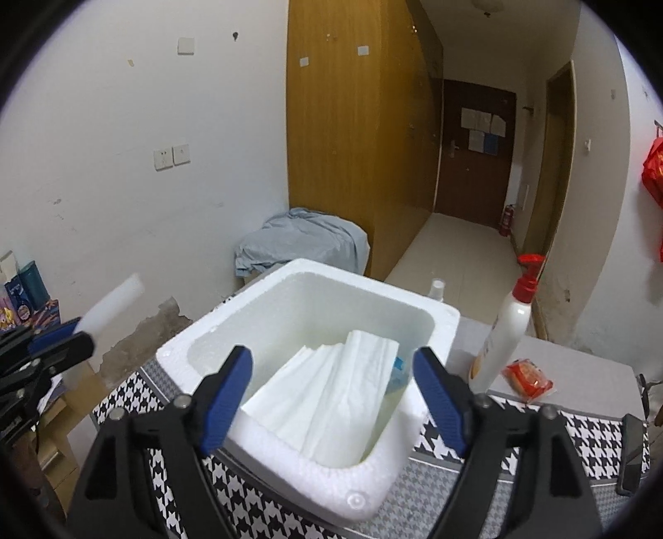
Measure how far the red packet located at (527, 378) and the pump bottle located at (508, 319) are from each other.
About 14.1cm

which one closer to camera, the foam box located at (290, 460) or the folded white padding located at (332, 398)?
The foam box

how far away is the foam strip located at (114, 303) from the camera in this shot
About 74.8cm

